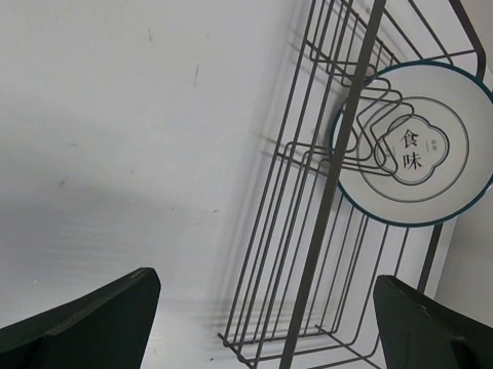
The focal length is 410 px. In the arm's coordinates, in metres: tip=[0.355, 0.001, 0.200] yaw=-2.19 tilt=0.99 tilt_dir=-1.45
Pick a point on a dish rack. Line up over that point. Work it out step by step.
Dish rack: pixel (291, 337)
Spot straight below the gripper: (64, 205)
Offset right in the image ≈ 0.114 m
Offset up in the image ≈ -0.107 m
Image right, in the arm's axes = (cos(yaw), sin(yaw)) = (cos(-2.19), sin(-2.19)) = (-0.580, -0.814)
Image up, in the arm's axes = (-sin(yaw), cos(yaw)) = (0.814, -0.580)
Move = offset right × image right + offset up × image up = 0.114 × (-0.580, -0.814) + (-0.107) × (0.814, -0.580) = (-0.153, -0.031) m
Target = tip + move = (0.355, 0.001) + (-0.153, -0.031) = (0.202, -0.030) m
Distance to move = √((-0.153)² + (-0.031)²) = 0.156 m
Lined up before the move (within 0.02 m)? 0.156 ≥ 0.02, so no
